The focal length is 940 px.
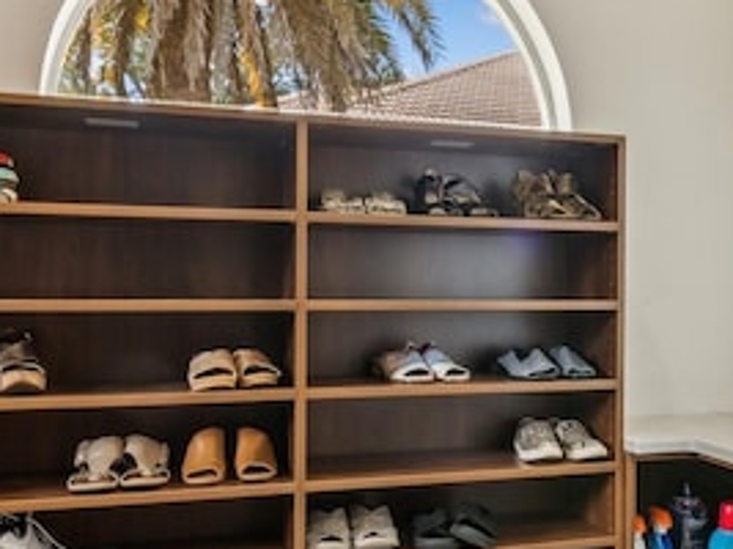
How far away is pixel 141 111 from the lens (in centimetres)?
194

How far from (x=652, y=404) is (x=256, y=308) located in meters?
1.12

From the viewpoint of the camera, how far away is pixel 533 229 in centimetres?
205

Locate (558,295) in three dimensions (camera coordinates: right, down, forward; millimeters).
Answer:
(488, 53, 2318)

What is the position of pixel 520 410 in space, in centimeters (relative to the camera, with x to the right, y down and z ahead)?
(39, 34, 231)

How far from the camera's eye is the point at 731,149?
2.45 m

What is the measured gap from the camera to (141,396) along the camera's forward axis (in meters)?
1.91

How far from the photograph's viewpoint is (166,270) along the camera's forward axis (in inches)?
86.3

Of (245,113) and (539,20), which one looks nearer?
(245,113)

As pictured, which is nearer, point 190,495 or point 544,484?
point 190,495

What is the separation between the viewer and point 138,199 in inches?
85.8

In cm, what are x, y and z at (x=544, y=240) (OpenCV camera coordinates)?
(45, -9, 232)

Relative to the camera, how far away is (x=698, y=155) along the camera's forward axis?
2.44 metres

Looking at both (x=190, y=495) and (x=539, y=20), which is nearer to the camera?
(x=190, y=495)

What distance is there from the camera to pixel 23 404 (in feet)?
6.12

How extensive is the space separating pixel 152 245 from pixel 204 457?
0.51m

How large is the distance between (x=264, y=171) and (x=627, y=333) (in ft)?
3.27

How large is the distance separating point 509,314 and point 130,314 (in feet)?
2.86

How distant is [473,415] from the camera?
90.1 inches

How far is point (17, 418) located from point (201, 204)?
1.94 ft

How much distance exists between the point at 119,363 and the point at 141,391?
235 mm
